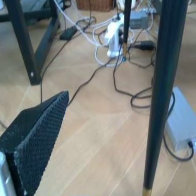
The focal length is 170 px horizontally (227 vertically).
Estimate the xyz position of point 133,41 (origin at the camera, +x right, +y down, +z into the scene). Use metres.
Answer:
(0.281, -0.327, 1.296)

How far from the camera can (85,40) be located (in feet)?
4.645

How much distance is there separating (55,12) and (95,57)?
0.645 meters

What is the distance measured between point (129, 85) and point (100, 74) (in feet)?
0.667

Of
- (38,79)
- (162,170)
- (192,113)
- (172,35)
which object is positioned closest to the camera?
(172,35)

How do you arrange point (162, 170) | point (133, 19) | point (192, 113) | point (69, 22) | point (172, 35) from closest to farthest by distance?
point (172, 35) < point (162, 170) < point (192, 113) < point (133, 19) < point (69, 22)

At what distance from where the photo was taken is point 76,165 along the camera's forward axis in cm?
68.7

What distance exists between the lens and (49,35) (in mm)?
1376

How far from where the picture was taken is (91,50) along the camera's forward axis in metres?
1.286

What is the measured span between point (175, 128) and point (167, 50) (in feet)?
1.427

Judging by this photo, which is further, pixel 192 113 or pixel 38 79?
pixel 38 79

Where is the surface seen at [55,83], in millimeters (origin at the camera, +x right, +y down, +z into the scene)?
(-250, -67, 1074)

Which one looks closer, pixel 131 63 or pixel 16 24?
pixel 16 24

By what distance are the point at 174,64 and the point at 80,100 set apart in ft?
2.189

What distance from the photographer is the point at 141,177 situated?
24.02 inches

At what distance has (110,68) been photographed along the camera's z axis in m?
1.097

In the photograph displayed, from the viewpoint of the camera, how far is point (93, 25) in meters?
1.625

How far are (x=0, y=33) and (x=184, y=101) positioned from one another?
169.2 cm

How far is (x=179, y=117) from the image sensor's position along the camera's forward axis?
2.288 ft

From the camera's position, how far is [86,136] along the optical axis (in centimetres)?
77.3

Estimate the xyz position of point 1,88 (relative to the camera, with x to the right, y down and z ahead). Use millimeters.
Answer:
(-576, -43, 1113)

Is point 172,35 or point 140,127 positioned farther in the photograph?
point 140,127

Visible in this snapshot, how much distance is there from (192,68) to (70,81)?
29.79 inches
